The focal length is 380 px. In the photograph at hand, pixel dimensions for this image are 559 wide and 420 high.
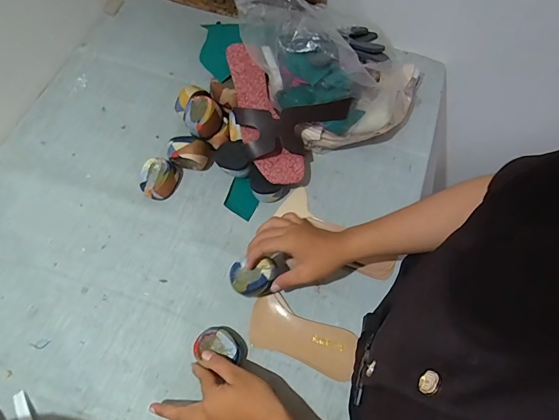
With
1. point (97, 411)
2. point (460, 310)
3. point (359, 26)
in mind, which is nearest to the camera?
point (460, 310)

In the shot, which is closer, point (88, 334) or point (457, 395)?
point (457, 395)

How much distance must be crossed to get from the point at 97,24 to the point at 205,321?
2.002 feet

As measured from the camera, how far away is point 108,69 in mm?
718

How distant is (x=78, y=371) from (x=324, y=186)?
42.8 centimetres

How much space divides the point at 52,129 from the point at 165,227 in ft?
0.884

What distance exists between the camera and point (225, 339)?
492 mm

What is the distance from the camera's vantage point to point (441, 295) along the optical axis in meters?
0.253

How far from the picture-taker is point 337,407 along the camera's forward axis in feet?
1.562

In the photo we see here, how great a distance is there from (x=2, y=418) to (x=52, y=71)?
22.46 inches

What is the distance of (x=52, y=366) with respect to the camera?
1.711ft

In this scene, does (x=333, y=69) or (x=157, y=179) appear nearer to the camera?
(x=333, y=69)

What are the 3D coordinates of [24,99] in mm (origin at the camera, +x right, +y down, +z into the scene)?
(-448, -195, 708)

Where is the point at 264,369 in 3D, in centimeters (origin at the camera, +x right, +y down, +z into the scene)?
(-1.9, 21.3, 50.7)

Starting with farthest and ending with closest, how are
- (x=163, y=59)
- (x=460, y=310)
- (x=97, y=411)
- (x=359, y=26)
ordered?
(x=163, y=59) > (x=359, y=26) > (x=97, y=411) > (x=460, y=310)

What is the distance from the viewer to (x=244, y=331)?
1.723 feet

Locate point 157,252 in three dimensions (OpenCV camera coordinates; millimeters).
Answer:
(-179, 63, 577)

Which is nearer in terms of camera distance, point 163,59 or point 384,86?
point 384,86

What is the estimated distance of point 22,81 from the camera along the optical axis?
0.704 metres

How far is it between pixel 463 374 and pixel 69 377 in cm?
50.2

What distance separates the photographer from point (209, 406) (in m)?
0.435

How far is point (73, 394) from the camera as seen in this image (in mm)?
507

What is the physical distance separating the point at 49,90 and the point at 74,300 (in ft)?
1.322
